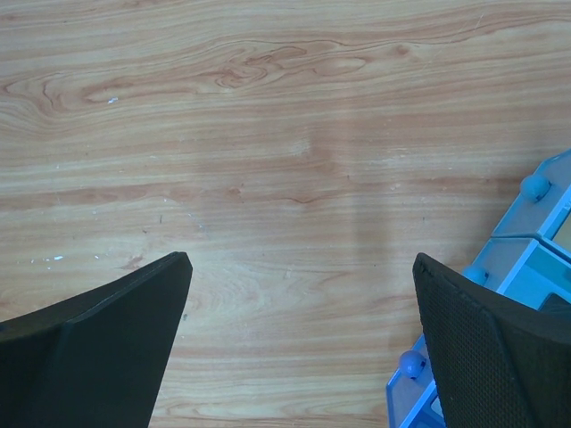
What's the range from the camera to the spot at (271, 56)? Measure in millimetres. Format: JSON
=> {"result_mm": 332}
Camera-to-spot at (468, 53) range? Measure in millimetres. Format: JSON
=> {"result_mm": 300}
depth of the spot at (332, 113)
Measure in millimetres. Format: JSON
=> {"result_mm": 320}
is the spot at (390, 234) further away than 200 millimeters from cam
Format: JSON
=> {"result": true}
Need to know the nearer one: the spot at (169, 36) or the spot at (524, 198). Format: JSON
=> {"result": "spot at (524, 198)"}
